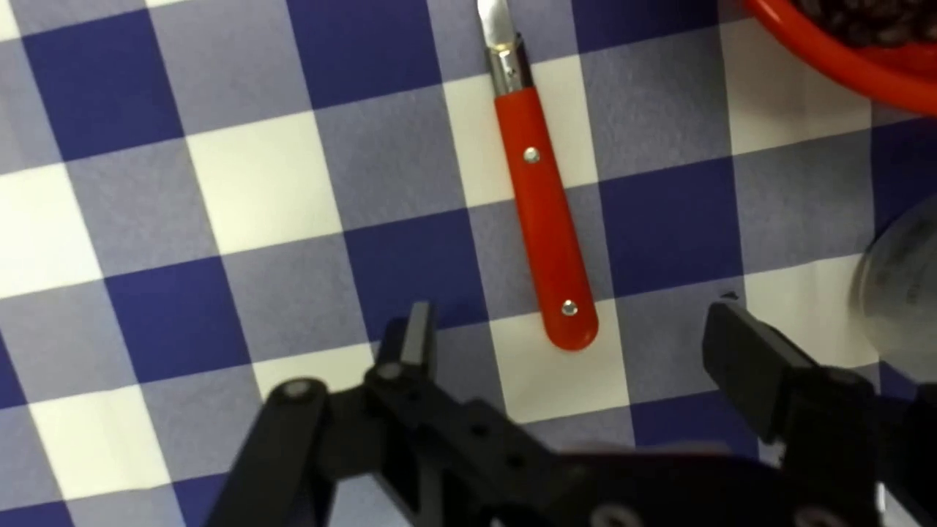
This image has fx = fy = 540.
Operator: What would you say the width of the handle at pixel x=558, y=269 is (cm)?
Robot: Close to 1.6cm.
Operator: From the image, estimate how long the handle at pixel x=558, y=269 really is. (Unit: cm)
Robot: Probably 8.7cm.
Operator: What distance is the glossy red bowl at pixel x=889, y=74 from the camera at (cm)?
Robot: I'd say 11.7cm.
